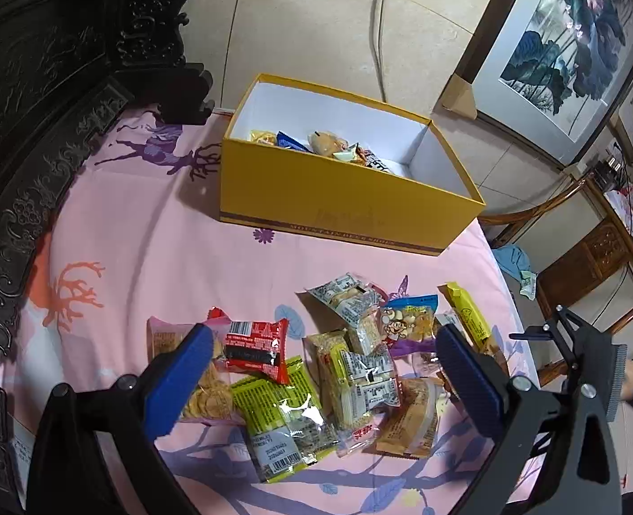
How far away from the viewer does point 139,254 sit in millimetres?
272

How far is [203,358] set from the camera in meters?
0.101

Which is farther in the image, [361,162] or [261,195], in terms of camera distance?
[361,162]

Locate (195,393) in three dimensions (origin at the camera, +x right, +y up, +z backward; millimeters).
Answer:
(-100, -113, -191)

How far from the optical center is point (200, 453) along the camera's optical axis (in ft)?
0.603

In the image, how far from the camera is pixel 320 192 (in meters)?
0.292

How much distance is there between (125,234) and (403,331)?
0.347 metres

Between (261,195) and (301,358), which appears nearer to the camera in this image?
(301,358)

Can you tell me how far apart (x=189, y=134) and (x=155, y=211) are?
0.196m

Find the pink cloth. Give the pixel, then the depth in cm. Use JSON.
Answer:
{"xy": [154, 253], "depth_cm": 27.6}

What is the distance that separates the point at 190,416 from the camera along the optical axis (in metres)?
0.182

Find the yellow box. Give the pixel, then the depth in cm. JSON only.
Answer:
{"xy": [346, 213], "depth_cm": 32.2}

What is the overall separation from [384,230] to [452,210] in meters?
0.093

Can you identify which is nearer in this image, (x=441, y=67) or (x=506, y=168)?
(x=441, y=67)

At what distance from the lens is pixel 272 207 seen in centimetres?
31.2

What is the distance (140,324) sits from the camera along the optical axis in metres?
0.231

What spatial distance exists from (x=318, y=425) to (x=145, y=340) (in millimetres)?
183

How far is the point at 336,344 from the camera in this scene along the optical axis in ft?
0.852

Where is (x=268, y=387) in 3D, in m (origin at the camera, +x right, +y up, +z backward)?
(-0.044, -0.119, -0.229)
